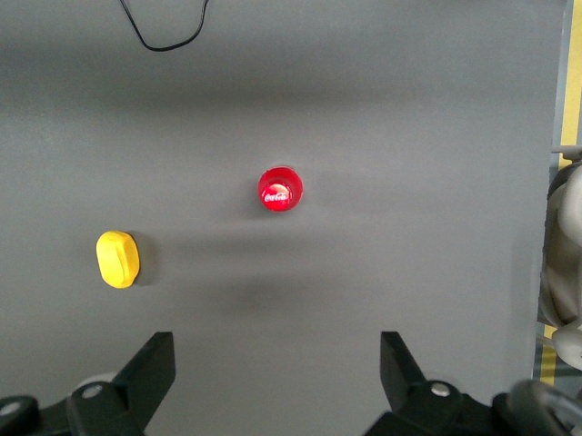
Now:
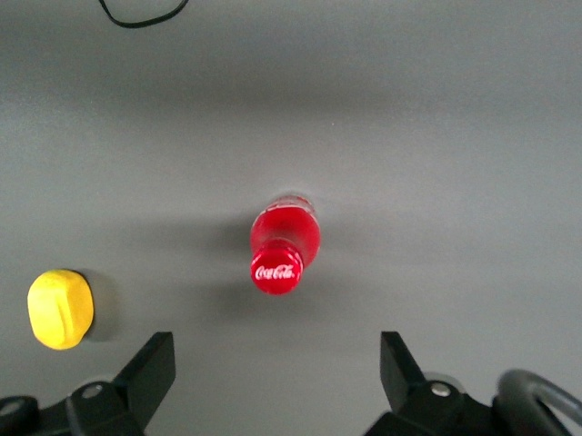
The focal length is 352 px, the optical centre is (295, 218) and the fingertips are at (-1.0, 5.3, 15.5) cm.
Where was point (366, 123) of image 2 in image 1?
[332, 112]
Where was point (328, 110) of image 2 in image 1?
[306, 104]
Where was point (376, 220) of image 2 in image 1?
[344, 181]
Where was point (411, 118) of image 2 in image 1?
[365, 107]
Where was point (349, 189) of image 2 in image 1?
[323, 160]
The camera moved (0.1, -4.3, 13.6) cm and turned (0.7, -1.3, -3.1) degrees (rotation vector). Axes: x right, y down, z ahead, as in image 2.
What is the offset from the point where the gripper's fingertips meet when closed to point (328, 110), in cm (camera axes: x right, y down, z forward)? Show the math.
Match in image 1: (306, 104)
Lens distortion: small
With the camera's turn undone = (306, 104) rotated by (-0.7, 1.3, 3.1) degrees = (320, 110)
Shift in x = 320 - 328 = -8 px, too small to triangulate
Depth by eye ≈ 34.2 cm
Right of the camera = (x - centre x) × depth / focal length = (328 - 295) × 34.2 / 352 = 3.2 cm
Down from the camera = (y - centre y) × depth / focal length = (110 - 218) × 34.2 / 352 = -10.5 cm
From the fingertips = (right, down, depth) - fingertips = (3.2, -10.5, 34.2) - (-1.0, 5.3, 15.5) = (4.2, -15.8, 18.7) cm
Between the fingers? no
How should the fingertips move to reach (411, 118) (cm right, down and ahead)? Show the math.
Match in image 1: (365, 107)
Lens distortion: small
With the camera's turn undone = (365, 107) rotated by (-0.7, 1.3, 3.1) degrees = (379, 115)
Shift in x = 379 - 411 = -32 px
Pixels from centre = 379 - 295 = 84 px
Depth = (focal length × move right - pixels from centre × move ahead) / shift = (352 × 0.1 - 84 × 13.6) / (-32) = (35.2 - 1142.4) / (-32) = -1107.2 / (-32) = 34.6 cm
Right of the camera = (x - centre x) × depth / focal length = (411 - 295) × 34.6 / 352 = 11.4 cm
Down from the camera = (y - centre y) × depth / focal length = (118 - 218) × 34.6 / 352 = -9.8 cm
From the fingertips = (right, down, depth) - fingertips = (11.4, -9.8, 34.6) - (-1.0, 5.3, 15.5) = (12.4, -15.1, 19.1) cm
Between the fingers? no
